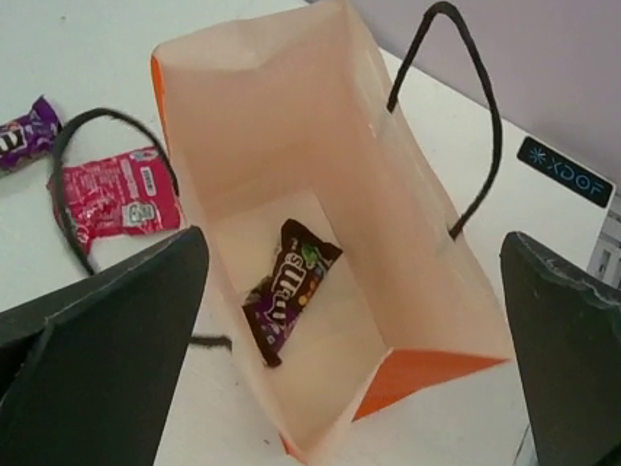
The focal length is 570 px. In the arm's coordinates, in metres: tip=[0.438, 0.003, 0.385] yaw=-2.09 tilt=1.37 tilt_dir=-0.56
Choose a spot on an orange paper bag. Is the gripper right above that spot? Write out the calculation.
Orange paper bag: at (285, 122)
Going straight down, the gripper lands at: (281, 401)
Offset right in the picture ≈ -0.019 m
Offset up in the picture ≈ 0.164 m
Picture right, in the arm's axes = (cos(yaw), sin(yaw)) = (cos(-2.09), sin(-2.09)) = (-0.496, -0.868)
Picture up, in the arm's axes = (-sin(yaw), cos(yaw)) = (0.868, -0.496)
Move = offset right · picture right + offset up · picture up = -0.019 · (-0.496, -0.868) + 0.164 · (0.868, -0.496) = (0.152, -0.065) m
Target = tip + move = (0.438, 0.003) + (0.152, -0.065) = (0.590, -0.062) m
Length of the move = √(0.152² + (-0.065)²) = 0.165 m
Lined up (within 0.02 m)? 0.165 ≥ 0.02, so no
